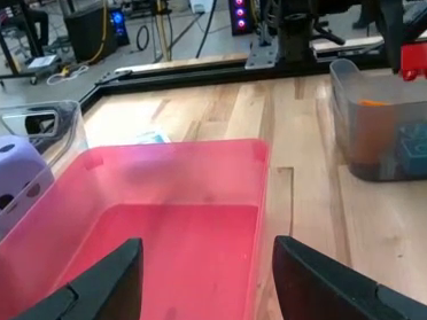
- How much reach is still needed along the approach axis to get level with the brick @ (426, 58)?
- 21.5 centimetres
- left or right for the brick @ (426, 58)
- right
